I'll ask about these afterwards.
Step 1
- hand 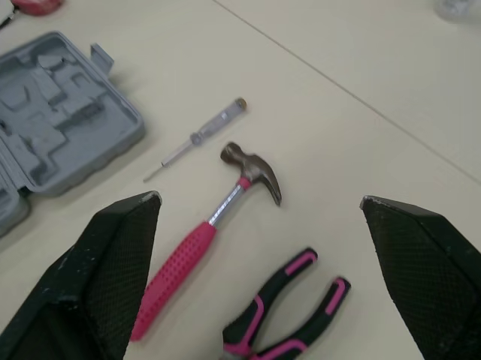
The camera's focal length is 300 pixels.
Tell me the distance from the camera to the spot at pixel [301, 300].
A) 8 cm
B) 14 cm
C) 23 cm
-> C
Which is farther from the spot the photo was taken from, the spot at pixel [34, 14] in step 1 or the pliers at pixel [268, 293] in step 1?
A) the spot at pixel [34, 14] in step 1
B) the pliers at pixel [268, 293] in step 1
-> A
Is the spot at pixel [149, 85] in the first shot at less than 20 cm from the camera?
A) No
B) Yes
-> A
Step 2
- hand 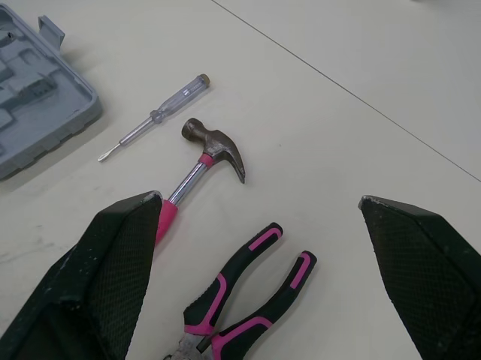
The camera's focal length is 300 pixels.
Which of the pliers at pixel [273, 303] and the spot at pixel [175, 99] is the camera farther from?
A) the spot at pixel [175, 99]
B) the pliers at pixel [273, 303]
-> A
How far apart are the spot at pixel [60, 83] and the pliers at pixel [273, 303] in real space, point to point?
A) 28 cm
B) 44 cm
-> A
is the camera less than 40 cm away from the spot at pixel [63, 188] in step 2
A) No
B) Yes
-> B
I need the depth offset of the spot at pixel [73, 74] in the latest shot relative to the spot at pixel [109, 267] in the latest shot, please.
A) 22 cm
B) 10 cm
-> A
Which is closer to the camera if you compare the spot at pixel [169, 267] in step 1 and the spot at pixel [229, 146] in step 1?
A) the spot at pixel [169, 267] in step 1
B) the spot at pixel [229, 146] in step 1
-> A
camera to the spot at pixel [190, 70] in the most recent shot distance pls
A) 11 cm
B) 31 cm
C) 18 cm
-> B
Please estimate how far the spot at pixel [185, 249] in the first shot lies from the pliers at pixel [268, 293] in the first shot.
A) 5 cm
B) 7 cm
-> B
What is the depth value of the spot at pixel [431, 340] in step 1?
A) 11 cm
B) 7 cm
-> B
